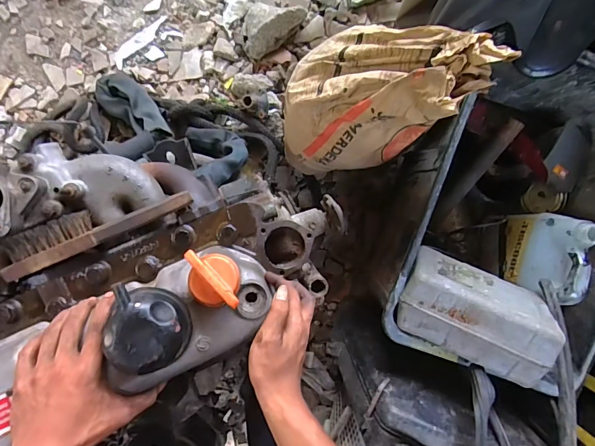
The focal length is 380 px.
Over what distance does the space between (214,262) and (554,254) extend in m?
0.662

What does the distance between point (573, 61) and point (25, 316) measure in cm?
85.3

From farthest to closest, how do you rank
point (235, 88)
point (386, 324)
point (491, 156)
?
point (235, 88), point (491, 156), point (386, 324)

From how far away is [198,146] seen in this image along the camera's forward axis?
88.2 centimetres

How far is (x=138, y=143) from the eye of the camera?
826 millimetres

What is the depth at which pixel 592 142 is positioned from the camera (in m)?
0.816

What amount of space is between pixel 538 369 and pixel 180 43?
3.274 feet

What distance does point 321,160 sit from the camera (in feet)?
2.738

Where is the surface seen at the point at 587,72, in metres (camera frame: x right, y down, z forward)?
(0.484, -0.251, 0.635)

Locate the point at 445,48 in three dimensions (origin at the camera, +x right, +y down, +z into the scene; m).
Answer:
(0.208, -0.246, 0.536)

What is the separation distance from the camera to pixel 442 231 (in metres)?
0.875

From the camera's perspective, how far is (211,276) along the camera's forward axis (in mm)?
368

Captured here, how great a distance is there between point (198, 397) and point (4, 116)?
2.586ft

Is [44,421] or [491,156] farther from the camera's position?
[491,156]

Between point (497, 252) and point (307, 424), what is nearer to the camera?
point (307, 424)

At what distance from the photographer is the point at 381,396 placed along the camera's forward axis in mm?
678

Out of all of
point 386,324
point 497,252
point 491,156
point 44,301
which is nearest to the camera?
point 44,301

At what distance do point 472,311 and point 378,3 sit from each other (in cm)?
76.2

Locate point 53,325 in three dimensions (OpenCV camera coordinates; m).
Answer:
(-0.247, 0.104, 0.385)

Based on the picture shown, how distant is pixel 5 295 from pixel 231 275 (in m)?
0.286

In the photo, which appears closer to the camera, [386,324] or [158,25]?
[386,324]

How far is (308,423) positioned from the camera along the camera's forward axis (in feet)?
1.246

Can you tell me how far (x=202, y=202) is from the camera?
0.501 meters
